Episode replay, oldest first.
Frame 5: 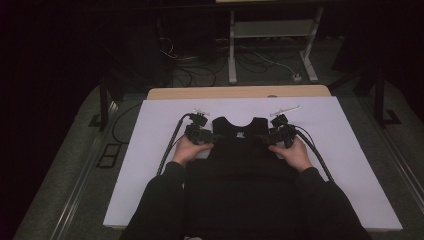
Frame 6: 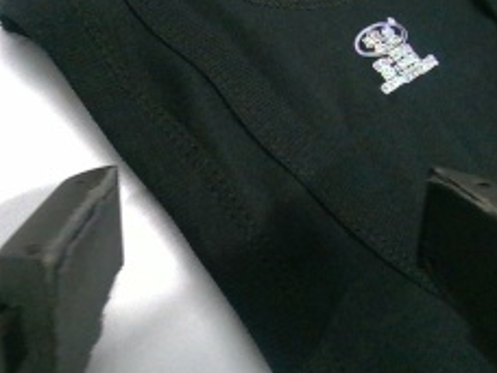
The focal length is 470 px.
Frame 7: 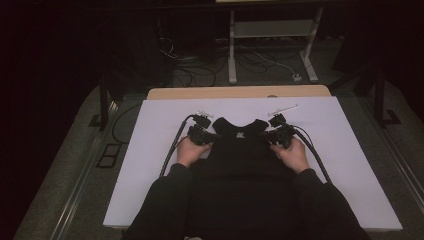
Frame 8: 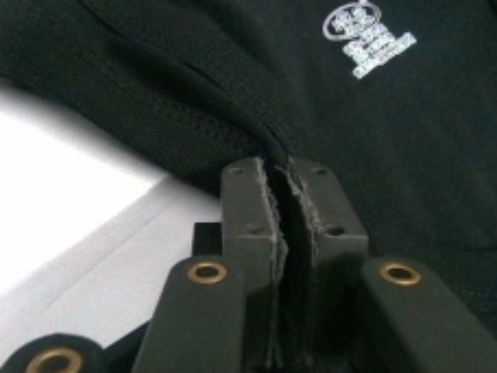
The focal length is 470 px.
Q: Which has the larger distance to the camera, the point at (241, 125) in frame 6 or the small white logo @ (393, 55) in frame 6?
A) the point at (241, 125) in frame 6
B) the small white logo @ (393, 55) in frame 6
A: B)
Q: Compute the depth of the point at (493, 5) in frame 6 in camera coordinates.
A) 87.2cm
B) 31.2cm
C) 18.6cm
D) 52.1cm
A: C)
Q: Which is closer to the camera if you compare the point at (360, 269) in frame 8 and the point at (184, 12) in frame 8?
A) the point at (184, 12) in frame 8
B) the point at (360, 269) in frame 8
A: B)
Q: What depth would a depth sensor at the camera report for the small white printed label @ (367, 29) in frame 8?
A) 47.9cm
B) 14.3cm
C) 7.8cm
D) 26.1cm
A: B)
